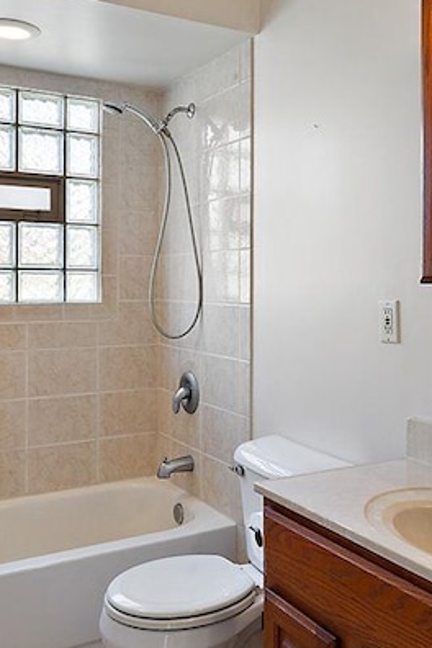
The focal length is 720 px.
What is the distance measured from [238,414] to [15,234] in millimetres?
1237

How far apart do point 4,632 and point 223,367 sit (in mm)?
1149

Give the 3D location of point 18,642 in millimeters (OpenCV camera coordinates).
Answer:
(-634, 1028, 2502)

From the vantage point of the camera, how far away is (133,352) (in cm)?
336

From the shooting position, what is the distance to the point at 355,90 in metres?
2.02

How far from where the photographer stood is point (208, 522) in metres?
2.80

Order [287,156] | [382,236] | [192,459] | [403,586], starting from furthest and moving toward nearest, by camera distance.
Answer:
[192,459], [287,156], [382,236], [403,586]

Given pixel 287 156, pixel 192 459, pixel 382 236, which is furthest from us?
pixel 192 459

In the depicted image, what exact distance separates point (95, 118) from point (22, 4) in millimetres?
989

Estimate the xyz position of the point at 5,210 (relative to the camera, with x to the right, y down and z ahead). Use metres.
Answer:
(-0.87, -0.49, 3.06)

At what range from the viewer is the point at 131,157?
10.8 ft

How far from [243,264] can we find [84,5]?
1.03 m

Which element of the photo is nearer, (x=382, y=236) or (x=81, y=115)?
(x=382, y=236)

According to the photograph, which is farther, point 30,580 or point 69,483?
point 69,483

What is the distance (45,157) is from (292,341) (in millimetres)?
1473

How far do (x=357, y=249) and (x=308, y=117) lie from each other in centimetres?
50

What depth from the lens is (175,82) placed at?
3.18 m

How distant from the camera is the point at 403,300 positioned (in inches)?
74.0

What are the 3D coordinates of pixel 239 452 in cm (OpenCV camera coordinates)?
(8, 40, 236)

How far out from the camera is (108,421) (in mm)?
3333

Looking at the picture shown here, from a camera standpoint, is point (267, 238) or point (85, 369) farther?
point (85, 369)

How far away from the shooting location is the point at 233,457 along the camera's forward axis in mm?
2733

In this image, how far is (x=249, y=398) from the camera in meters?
2.65
